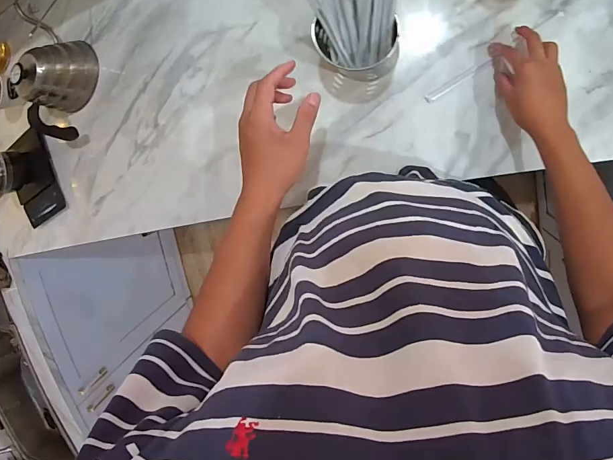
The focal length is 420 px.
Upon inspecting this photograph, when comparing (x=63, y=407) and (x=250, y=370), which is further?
(x=63, y=407)

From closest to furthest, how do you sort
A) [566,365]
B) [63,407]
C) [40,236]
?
[566,365] < [40,236] < [63,407]

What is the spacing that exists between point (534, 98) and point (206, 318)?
46.1cm

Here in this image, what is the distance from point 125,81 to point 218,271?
412 millimetres

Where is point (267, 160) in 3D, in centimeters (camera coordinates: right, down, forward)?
(-4.2, -7.4, 43.5)

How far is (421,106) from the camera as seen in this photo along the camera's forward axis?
55.1cm

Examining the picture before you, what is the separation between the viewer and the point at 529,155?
1.731 feet

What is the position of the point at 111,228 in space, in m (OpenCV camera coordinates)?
(-0.364, -0.002, 0.709)

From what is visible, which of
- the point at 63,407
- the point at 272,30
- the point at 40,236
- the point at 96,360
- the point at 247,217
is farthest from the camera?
the point at 96,360

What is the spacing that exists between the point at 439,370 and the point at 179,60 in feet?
1.956

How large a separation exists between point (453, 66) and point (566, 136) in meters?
0.199

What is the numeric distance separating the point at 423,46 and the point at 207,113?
1.118ft

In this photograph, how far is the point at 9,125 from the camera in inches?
26.89

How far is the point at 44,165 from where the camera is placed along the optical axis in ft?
2.253

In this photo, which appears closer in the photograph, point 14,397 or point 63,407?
point 63,407

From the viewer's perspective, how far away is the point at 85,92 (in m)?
0.633

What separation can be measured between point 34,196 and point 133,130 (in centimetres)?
29.4

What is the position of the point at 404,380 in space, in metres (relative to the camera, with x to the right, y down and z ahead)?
(0.051, 0.080, 0.205)

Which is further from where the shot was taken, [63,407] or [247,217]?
[63,407]

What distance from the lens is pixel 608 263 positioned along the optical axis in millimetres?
310

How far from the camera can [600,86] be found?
1.566 ft

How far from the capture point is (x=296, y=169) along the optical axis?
0.438 m

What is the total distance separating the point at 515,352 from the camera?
0.676 feet
